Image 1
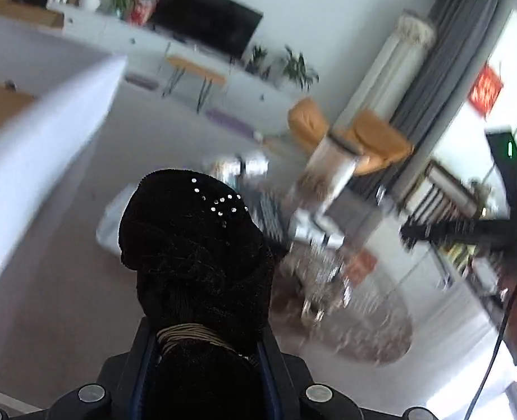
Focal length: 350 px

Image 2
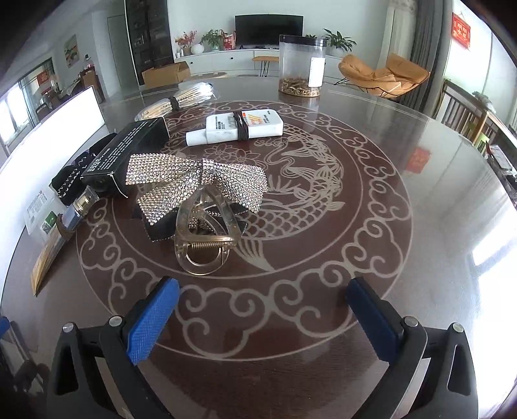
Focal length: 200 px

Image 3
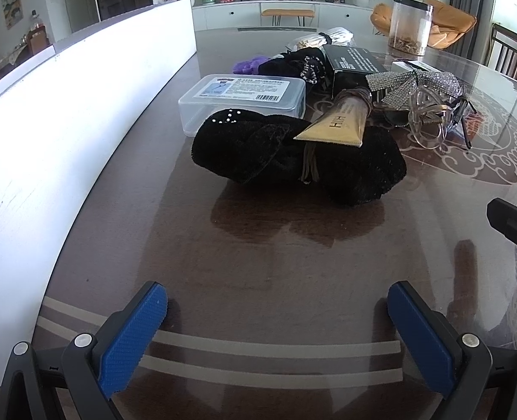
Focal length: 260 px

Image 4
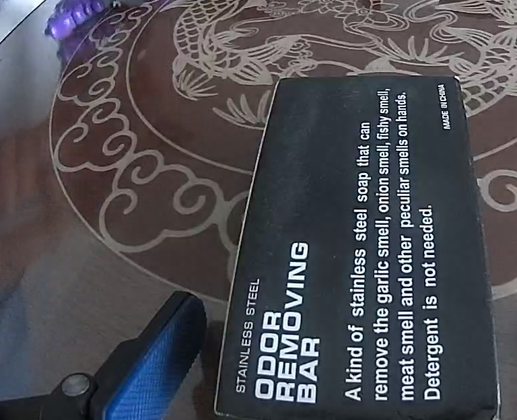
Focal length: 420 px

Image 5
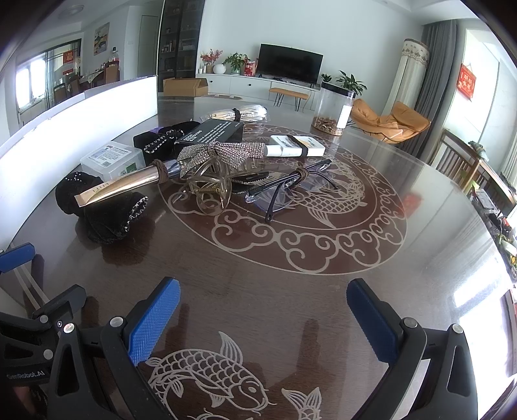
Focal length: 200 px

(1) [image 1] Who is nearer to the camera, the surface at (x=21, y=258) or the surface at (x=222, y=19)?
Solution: the surface at (x=21, y=258)
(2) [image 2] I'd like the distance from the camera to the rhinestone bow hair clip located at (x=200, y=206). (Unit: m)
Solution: That's 0.11 m.
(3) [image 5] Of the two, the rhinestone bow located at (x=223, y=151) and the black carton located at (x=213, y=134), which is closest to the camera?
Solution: The rhinestone bow is in front.
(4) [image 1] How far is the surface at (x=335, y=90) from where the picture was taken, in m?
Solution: Approximately 3.14 m.
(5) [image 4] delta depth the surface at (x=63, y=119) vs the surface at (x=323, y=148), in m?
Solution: It's 0.10 m deeper.
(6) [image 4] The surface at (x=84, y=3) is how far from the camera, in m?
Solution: The camera is 0.27 m from the surface at (x=84, y=3).
